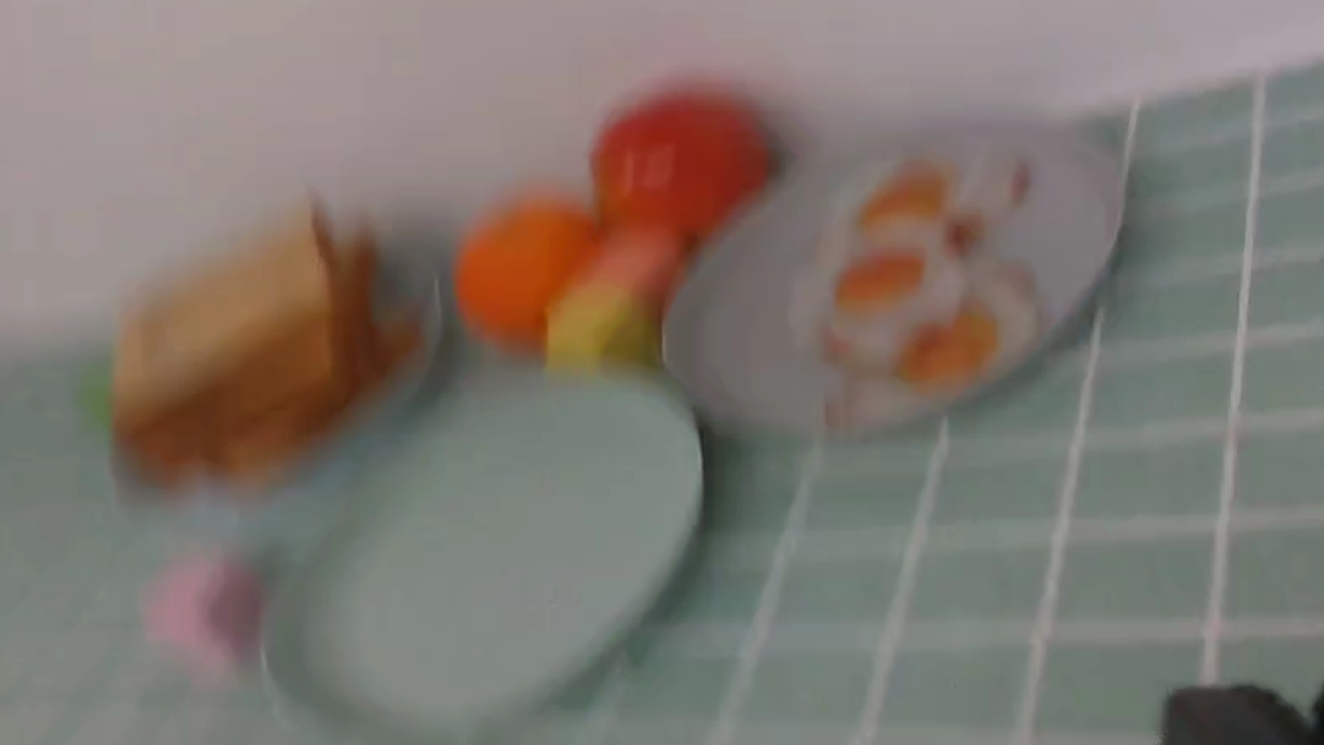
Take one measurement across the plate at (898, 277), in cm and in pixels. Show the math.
True span ≈ 17.5 cm
Edges: (665, 357), (1120, 219)
Span in pixels = √((1120 − 665)² + (357 − 219)²) = 475 px
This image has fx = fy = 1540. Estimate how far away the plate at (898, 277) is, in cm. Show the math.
Distance = focal length × true span / span in pixels = 1540 × 17.5 / 475 = 56.7 cm
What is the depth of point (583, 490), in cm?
57.4
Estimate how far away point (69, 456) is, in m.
0.81
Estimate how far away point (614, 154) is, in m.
0.64
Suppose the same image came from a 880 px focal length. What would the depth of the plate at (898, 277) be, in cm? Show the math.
Distance = focal length × true span / span in pixels = 880 × 17.5 / 475 = 32.4 cm
